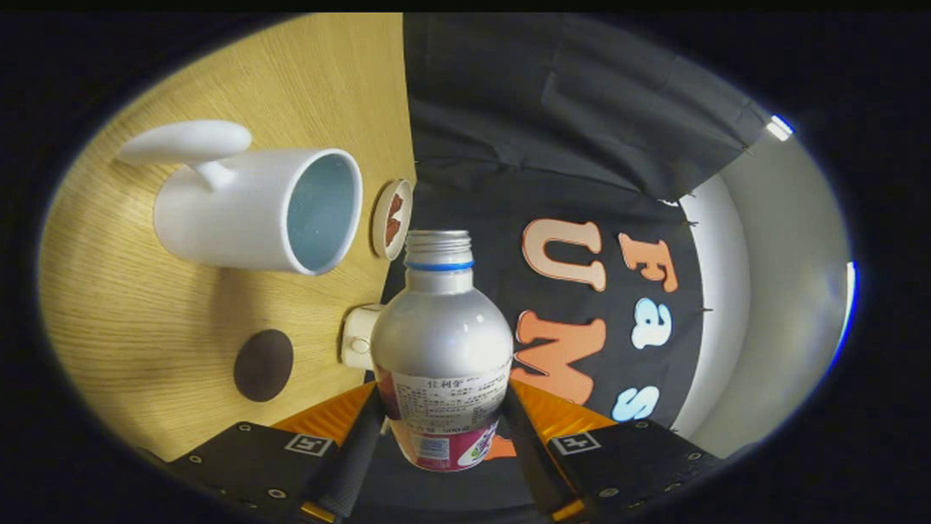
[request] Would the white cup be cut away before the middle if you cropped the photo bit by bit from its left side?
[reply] yes
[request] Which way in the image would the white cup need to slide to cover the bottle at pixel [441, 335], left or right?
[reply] right
